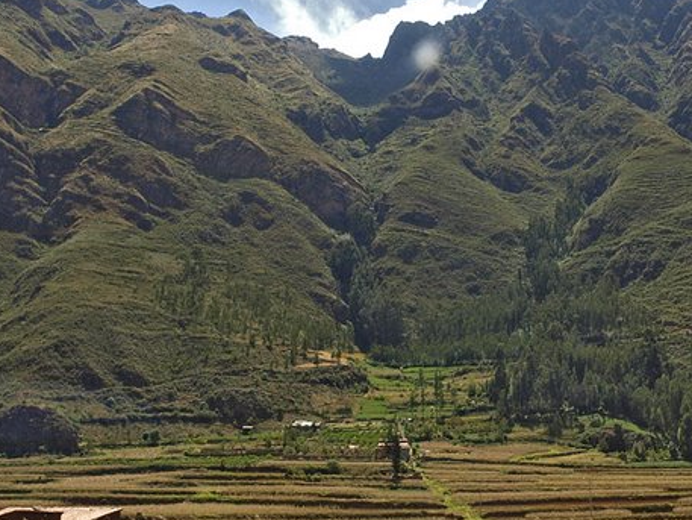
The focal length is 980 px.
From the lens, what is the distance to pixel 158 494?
235 feet

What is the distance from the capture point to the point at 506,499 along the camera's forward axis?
70.1 m

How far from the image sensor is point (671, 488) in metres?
75.7

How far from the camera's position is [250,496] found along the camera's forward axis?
2762 inches

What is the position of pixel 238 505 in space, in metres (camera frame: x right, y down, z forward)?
(-6.52, 15.62, 65.05)

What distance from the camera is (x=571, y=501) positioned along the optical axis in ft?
227

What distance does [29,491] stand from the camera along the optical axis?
251 feet

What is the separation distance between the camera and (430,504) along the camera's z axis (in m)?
69.7

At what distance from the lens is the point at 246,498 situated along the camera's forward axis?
228ft

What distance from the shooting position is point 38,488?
77917 millimetres
